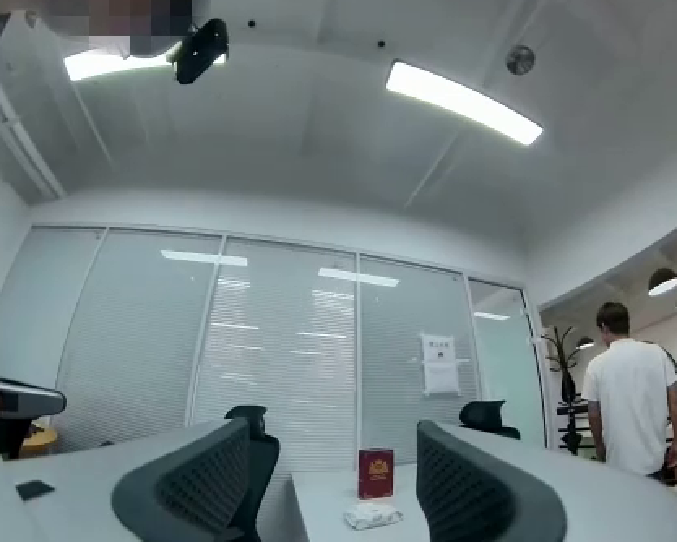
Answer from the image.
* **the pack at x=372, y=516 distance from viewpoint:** 0.57 m
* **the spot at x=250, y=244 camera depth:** 1.86 m
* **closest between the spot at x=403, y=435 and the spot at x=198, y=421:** The spot at x=198, y=421
